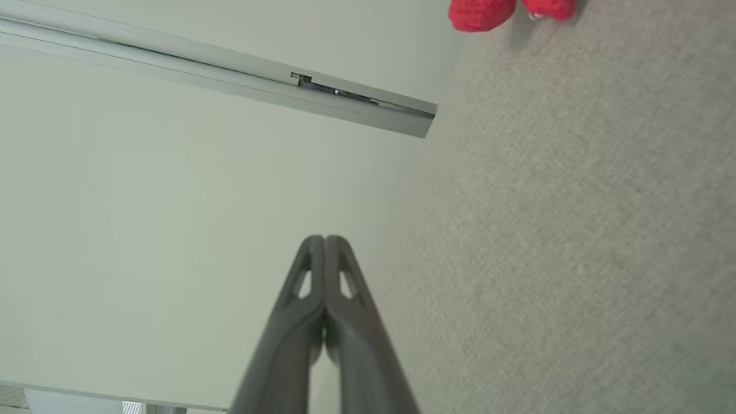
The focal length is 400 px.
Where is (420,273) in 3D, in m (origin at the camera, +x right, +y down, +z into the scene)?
(0.044, 0.056, 0.335)

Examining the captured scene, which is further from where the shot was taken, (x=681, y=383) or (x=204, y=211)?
(x=204, y=211)

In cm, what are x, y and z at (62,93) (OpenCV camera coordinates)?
(-50.8, -19.1, 60.7)

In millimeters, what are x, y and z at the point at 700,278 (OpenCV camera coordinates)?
(110, 24, 137)

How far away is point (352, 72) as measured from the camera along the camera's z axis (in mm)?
661

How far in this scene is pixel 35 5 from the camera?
0.536 m

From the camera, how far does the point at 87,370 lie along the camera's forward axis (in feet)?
3.220

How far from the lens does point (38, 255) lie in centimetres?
76.7

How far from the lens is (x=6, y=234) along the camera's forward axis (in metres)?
0.731

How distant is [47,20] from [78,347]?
0.801 m

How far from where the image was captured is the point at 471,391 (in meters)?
0.234

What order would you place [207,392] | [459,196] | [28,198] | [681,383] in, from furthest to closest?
[207,392] → [28,198] → [459,196] → [681,383]

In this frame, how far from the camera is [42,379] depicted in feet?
3.201

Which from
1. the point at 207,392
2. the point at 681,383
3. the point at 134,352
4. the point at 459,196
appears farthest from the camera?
the point at 207,392

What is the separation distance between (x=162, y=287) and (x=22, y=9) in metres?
0.582

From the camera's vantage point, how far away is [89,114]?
0.631 metres

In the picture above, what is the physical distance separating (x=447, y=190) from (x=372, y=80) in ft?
1.338

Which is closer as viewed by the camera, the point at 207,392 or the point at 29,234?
the point at 29,234

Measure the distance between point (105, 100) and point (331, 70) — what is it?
384 mm

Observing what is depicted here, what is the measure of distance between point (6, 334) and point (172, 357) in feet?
1.356

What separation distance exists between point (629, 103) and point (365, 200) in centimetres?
63.1

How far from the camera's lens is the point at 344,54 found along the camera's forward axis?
25.31 inches
